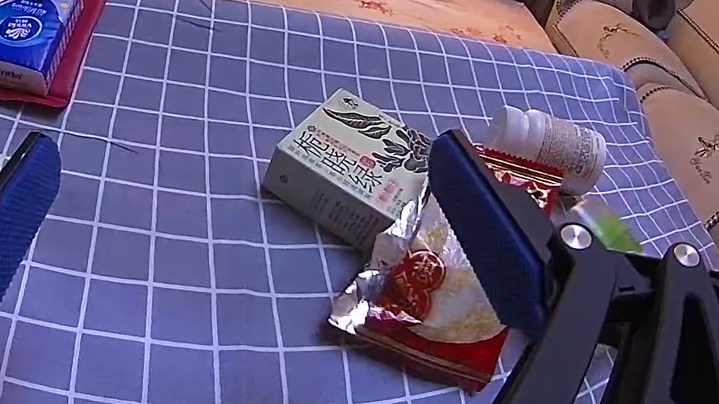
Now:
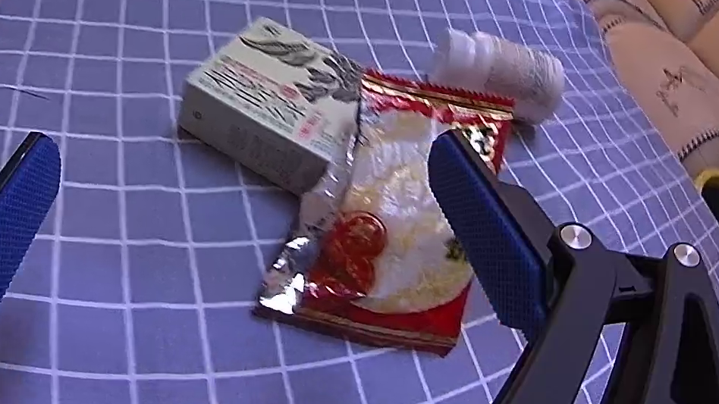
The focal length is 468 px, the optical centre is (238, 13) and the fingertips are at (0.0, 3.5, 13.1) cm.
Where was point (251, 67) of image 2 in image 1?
[334, 137]
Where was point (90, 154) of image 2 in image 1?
[180, 208]
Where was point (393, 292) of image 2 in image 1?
[445, 322]
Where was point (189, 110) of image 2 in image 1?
[275, 173]
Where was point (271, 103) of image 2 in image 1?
[353, 171]
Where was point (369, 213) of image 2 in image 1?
[433, 252]
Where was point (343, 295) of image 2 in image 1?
[402, 320]
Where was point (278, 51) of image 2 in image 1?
[357, 123]
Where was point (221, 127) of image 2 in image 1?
[305, 191]
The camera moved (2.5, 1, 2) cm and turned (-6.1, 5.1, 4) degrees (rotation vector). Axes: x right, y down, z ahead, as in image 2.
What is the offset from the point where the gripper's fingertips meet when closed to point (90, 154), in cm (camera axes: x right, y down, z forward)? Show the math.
Same point in image 1: (180, 208)
Lens distortion: too large to triangulate
Estimated depth ≈ 19.1 cm
Right of the camera ≈ -6.5 cm
Down from the camera ≈ 6.2 cm
From the fingertips = (right, down, depth) − fingertips = (-6.5, 6.2, 19.1) − (0.0, 3.5, 13.1) = (-6.5, 2.7, 6.0) cm
Between the fingers? no
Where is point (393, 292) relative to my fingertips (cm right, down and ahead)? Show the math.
Same point in image 1: (445, 322)
Lens distortion: too large to triangulate
Estimated depth ≈ 13.9 cm
Right of the camera ≈ 5.5 cm
Down from the camera ≈ 10.0 cm
From the fingertips = (right, down, depth) − fingertips = (5.5, 10.0, 13.9) − (0.0, 3.5, 13.1) = (5.5, 6.5, 0.8) cm
Between the fingers? no
